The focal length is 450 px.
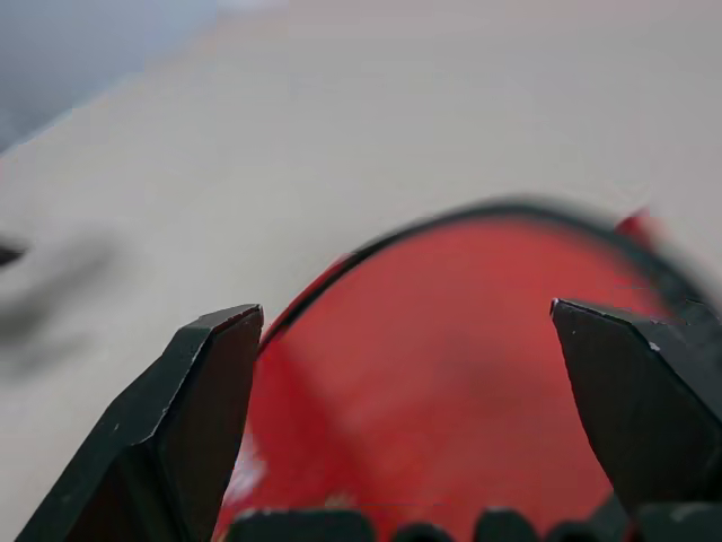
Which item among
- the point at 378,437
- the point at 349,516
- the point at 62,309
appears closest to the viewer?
the point at 349,516

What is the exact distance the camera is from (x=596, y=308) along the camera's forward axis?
8.8 cm

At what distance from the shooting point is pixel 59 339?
11.55 inches

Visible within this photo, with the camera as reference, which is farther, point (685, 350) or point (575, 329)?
point (575, 329)

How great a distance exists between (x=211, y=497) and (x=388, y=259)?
0.166 meters

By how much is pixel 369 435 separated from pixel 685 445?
10.7 centimetres

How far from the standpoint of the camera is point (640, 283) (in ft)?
0.509

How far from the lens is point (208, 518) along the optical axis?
0.227 feet

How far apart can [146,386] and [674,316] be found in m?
0.155

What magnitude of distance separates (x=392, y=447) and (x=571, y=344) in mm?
78

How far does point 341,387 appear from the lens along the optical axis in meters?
0.172

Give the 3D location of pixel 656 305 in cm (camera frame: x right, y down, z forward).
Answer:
(10.0, 1.2, 14.7)

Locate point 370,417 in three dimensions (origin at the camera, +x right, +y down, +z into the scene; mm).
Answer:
(5, 53, 160)

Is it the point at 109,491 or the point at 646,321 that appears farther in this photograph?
the point at 646,321

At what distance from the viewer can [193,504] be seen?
65 millimetres

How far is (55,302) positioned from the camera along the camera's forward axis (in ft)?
1.062

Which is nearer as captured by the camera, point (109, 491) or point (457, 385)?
point (109, 491)

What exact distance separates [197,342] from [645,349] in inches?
2.86

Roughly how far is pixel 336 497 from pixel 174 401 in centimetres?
9.7

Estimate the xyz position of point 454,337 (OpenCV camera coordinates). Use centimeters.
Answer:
(3.8, 2.5, 17.1)

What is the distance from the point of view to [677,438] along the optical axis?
63 mm

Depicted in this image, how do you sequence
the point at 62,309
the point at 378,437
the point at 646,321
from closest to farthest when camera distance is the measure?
the point at 646,321 → the point at 378,437 → the point at 62,309

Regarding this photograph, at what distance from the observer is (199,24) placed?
2.784 ft
